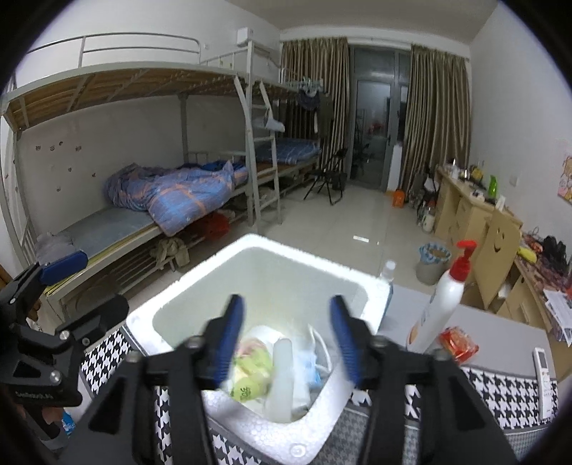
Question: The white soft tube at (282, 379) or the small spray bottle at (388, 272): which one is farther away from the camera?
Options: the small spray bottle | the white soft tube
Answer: the small spray bottle

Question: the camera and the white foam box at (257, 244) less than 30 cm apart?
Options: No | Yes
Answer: Yes

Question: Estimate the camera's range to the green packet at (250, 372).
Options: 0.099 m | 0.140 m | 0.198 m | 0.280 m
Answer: 0.198 m

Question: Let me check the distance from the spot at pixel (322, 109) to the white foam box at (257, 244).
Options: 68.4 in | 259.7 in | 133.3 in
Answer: 133.3 in

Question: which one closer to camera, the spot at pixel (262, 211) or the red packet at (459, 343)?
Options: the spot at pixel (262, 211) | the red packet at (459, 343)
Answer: the red packet at (459, 343)

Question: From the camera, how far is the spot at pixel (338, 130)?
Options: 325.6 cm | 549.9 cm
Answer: 325.6 cm

